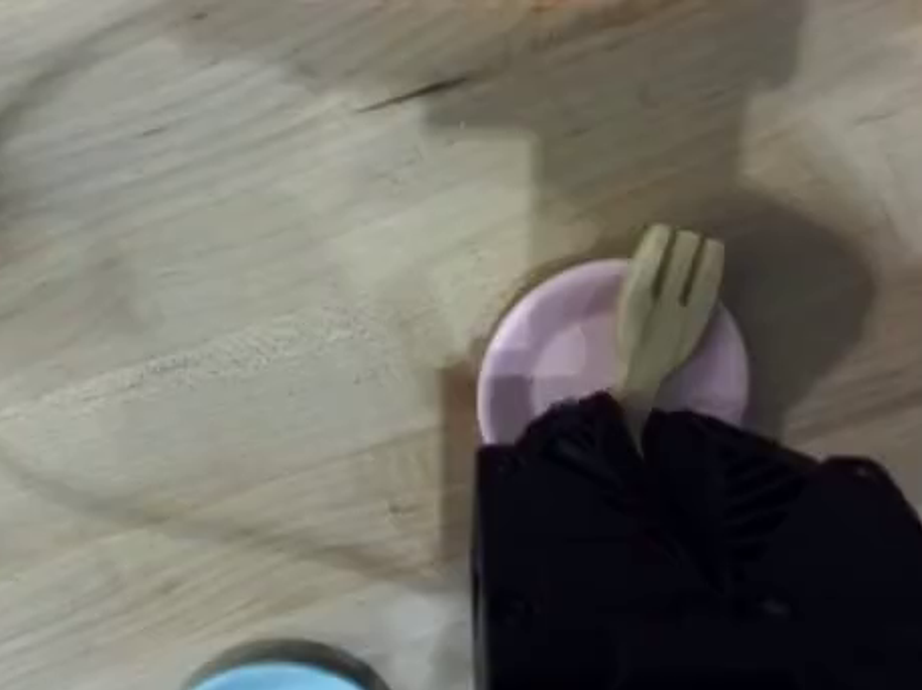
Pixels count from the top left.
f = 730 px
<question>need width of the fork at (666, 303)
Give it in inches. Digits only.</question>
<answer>1</answer>
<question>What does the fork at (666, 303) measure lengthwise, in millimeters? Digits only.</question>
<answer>51</answer>
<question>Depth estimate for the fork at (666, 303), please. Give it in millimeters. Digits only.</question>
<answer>199</answer>
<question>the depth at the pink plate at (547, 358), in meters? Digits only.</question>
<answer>0.21</answer>
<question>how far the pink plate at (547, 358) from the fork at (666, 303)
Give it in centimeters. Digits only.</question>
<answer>4</answer>
